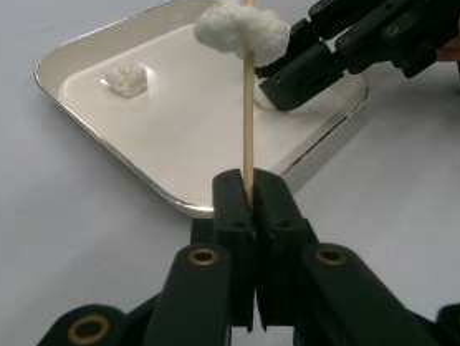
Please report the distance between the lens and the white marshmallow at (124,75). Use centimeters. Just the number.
20.4
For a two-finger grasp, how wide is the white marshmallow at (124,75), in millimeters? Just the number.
22
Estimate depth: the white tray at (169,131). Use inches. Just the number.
7.7
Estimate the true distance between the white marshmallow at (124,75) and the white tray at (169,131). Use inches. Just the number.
1.7
